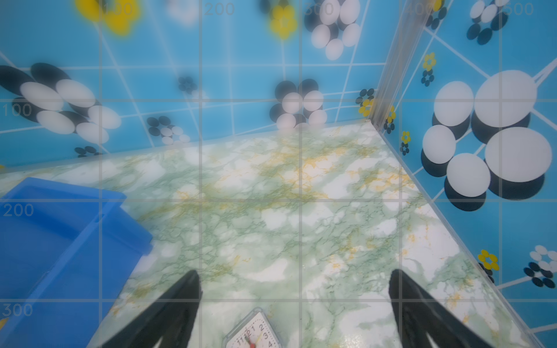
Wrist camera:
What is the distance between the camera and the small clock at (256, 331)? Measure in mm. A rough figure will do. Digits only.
245
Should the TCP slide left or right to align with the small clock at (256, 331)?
left
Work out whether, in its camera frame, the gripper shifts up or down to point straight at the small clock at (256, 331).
down
